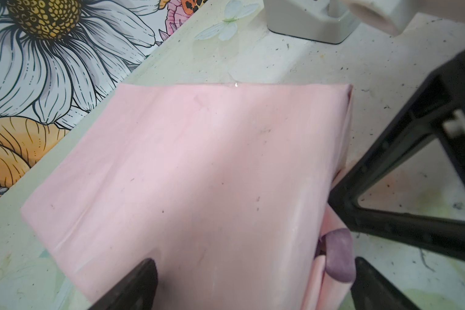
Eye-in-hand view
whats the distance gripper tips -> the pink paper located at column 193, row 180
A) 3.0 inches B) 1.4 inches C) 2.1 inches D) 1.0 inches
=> C)
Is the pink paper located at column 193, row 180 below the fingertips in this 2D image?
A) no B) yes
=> A)
